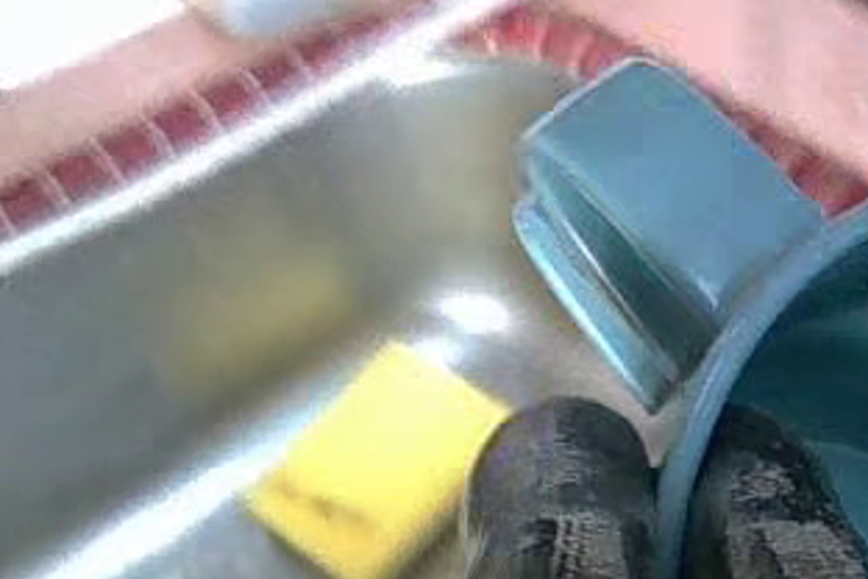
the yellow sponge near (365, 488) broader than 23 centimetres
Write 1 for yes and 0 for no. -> 0
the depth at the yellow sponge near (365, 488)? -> Approximately 17.3 inches.
